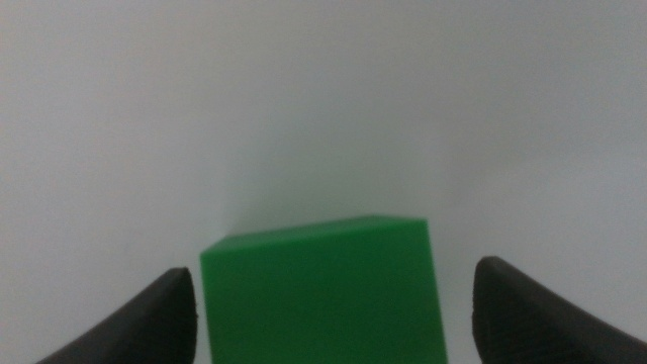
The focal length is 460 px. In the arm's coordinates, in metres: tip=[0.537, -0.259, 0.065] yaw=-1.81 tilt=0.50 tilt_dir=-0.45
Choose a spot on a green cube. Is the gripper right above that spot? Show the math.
Green cube: at (324, 296)
Going straight down, the gripper lands at: (342, 294)
Gap right in the picture ≈ -0.006 m
Gap up in the picture ≈ 0.001 m
Picture right, in the arm's axes = (cos(yaw), sin(yaw)) = (cos(-1.81), sin(-1.81)) = (-0.237, -0.972)
Picture up, in the arm's axes = (-sin(yaw), cos(yaw)) = (0.972, -0.237)
Move = gap right × picture right + gap up × picture up = -0.006 × (-0.237, -0.972) + 0.001 × (0.972, -0.237) = (0.002, 0.006) m
Goal = tip + move = (0.537, -0.259) + (0.002, 0.006) = (0.539, -0.253) m
Distance to move = √(0.002² + 0.006²) = 0.006 m
Lined up (within 0.02 m)? 0.006 < 0.02, so yes
